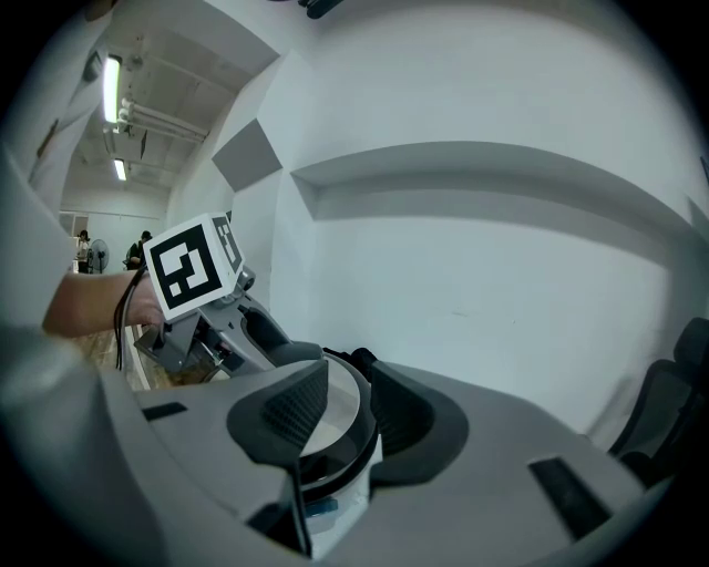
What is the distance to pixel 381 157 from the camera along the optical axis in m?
0.420

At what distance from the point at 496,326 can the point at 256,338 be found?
58.7cm

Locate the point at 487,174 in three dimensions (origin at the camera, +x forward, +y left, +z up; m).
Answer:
(0.382, -0.409, 0.326)

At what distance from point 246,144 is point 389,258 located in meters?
0.672

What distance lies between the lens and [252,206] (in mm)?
585

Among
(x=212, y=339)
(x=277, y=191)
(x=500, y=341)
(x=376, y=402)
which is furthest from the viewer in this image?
(x=277, y=191)

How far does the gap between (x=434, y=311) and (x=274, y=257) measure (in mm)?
552

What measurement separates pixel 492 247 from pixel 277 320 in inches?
29.31

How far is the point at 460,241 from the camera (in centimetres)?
44.3

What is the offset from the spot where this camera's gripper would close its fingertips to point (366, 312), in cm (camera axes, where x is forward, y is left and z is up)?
(47.7, -4.6, -6.3)

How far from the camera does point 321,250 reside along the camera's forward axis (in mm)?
664

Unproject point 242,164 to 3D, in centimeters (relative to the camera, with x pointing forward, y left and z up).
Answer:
(52.6, 46.3, 47.5)

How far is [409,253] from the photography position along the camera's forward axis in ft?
1.682

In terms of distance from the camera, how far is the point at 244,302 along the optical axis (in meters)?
0.177

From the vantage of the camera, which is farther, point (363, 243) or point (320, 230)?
point (320, 230)

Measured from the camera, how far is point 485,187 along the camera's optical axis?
39.3 centimetres

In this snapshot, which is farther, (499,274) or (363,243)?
(363,243)

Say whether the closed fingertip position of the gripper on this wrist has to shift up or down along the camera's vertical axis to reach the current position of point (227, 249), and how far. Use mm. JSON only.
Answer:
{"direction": "up", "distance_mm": 80}

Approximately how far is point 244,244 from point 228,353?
0.637 meters

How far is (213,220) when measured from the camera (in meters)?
0.105

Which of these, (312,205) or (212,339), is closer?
(212,339)

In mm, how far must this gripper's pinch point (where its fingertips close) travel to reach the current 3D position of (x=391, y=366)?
32

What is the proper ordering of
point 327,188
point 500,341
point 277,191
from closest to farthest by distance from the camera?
point 500,341
point 277,191
point 327,188

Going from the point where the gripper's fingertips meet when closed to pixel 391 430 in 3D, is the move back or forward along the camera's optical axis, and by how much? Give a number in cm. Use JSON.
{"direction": "back", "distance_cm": 3.1}

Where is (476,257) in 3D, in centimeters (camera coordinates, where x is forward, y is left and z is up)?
(42.3, -35.5, 6.6)

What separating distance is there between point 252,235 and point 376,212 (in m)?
0.480

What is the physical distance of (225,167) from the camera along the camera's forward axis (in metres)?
0.559
